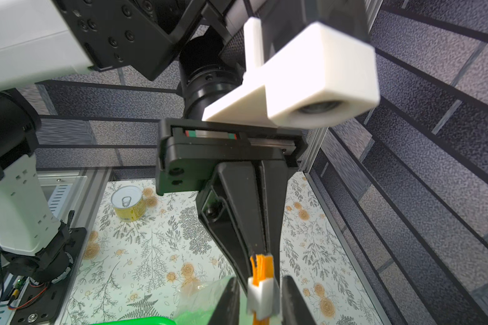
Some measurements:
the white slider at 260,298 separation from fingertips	0.4 in
